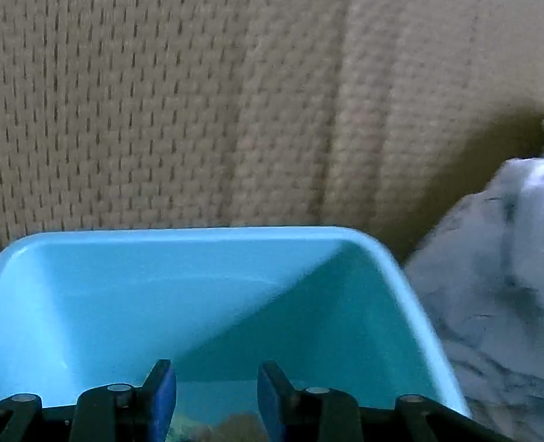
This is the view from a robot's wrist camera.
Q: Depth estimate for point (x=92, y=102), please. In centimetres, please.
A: The camera is 31.5 centimetres from point (x=92, y=102).
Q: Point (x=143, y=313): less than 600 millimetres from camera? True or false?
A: true
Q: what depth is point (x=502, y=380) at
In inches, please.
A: Maybe 12.9 inches.
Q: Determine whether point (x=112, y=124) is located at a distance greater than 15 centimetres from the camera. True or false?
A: true
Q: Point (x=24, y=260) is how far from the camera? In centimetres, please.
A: Approximately 25.1 centimetres.
